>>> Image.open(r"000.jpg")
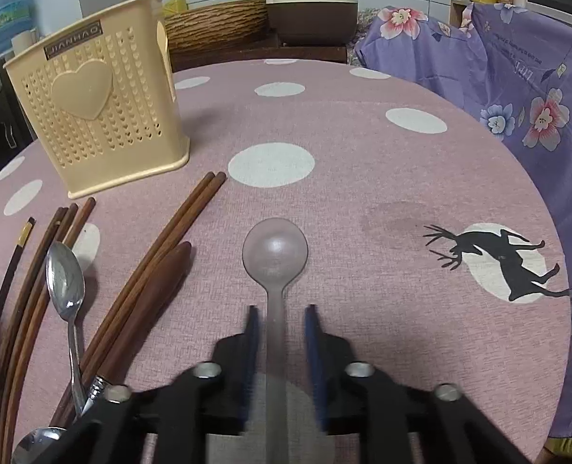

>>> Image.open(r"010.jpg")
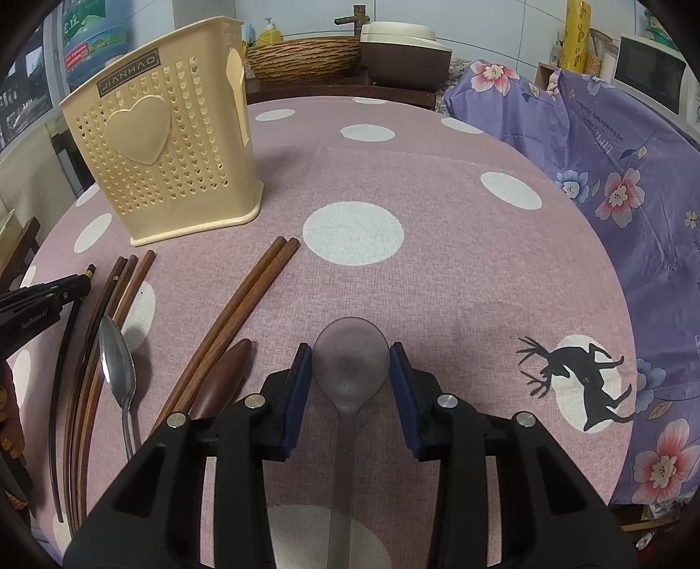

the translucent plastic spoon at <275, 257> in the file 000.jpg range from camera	16cm
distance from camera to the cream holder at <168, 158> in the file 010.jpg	14cm
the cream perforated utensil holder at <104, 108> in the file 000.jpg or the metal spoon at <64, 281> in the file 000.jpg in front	The metal spoon
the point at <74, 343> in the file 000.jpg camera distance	12cm
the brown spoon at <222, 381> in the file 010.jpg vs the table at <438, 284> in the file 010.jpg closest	The brown spoon
